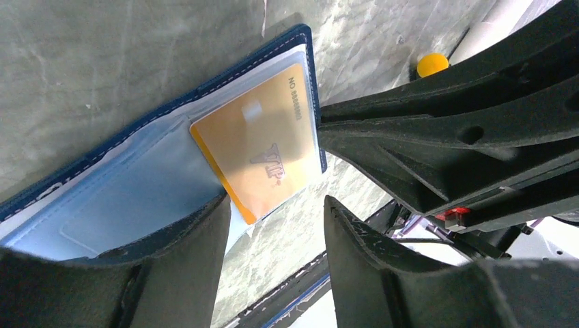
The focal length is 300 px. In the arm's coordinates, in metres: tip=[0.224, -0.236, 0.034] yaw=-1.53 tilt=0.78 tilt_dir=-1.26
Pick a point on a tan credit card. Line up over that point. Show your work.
Tan credit card: at (254, 136)
Going straight down, the gripper lands at: (255, 182)
Error right in the image ≈ 0.001 m
Error up in the image ≈ 0.030 m
Image right, in the arm's axes = (cos(yaw), sin(yaw)) = (cos(-1.53), sin(-1.53)) = (0.041, -0.999)
Image up, in the arm's axes = (-sin(yaw), cos(yaw)) = (0.999, 0.041)
Move = error right · image right + error up · image up = 0.001 · (0.041, -0.999) + 0.030 · (0.999, 0.041) = (0.030, 0.000) m
Goal = tip + move = (0.224, -0.236) + (0.030, 0.000) = (0.254, -0.236) m
Distance to move = √(0.030² + 0.000²) = 0.030 m
Lined up before the move (within 0.02 m)? 0.030 ≥ 0.02, so no
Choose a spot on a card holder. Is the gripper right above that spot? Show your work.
Card holder: at (143, 180)
Going straight down, the gripper lands at: (255, 182)
Error right in the image ≈ -0.050 m
Error up in the image ≈ 0.030 m
Image right, in the arm's axes = (cos(yaw), sin(yaw)) = (cos(-1.53), sin(-1.53)) = (0.041, -0.999)
Image up, in the arm's axes = (-sin(yaw), cos(yaw)) = (0.999, 0.041)
Move = error right · image right + error up · image up = -0.050 · (0.041, -0.999) + 0.030 · (0.999, 0.041) = (0.028, 0.051) m
Goal = tip + move = (0.224, -0.236) + (0.028, 0.051) = (0.252, -0.185) m
Distance to move = √(0.028² + 0.051²) = 0.058 m
Lined up (within 0.02 m)? 0.058 ≥ 0.02, so no
